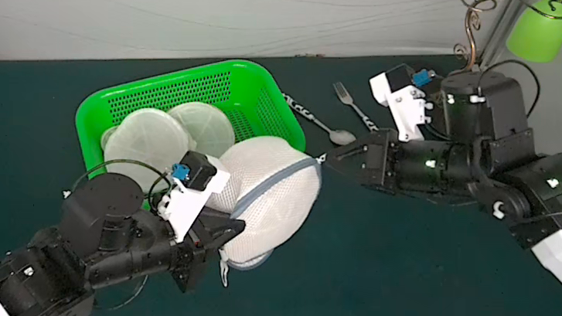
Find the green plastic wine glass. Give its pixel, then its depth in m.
(540, 32), 0.972 m
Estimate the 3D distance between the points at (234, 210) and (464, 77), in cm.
28.7
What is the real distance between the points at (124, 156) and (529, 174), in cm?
68.9
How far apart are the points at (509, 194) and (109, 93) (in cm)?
72.1
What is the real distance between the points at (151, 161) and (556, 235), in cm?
67.5
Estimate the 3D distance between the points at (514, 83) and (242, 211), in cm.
31.3
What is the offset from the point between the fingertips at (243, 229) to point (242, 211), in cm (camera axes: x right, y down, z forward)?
-0.3, -2.4, -1.7
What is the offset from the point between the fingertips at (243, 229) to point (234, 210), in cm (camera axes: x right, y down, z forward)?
-1.2, -2.5, -1.5
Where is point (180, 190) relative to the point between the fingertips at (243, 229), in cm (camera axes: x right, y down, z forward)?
-7.3, -6.1, -9.9
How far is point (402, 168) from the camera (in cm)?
61.0
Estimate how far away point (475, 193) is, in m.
0.525
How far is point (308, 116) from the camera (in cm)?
113.8
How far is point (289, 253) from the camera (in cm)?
77.4
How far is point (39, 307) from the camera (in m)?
0.505
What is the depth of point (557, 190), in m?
0.482
